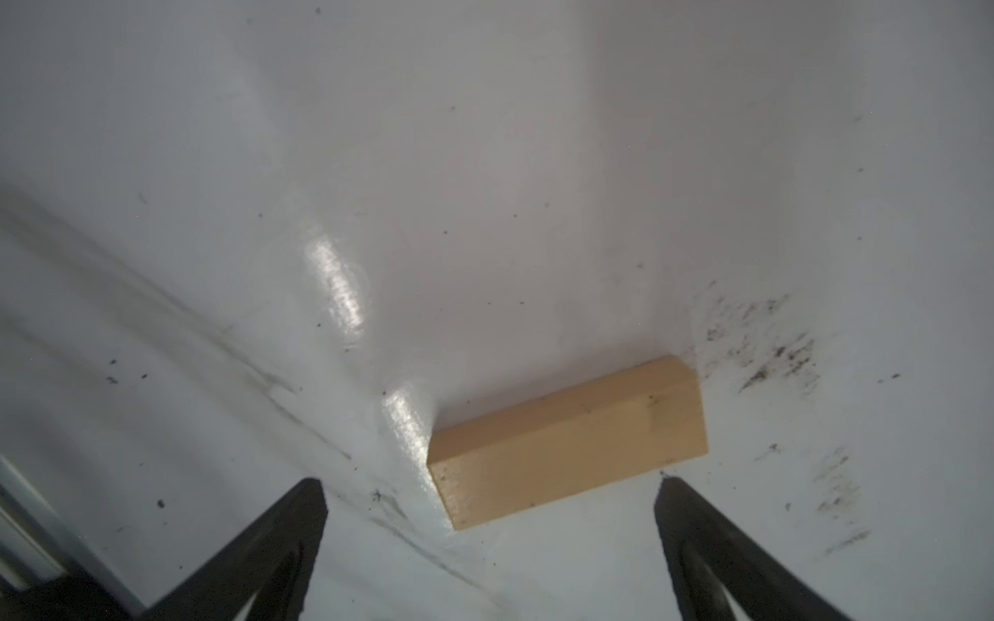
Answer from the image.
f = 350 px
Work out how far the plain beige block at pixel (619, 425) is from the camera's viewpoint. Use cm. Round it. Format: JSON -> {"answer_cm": 11}
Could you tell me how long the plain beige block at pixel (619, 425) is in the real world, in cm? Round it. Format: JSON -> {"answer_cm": 9}
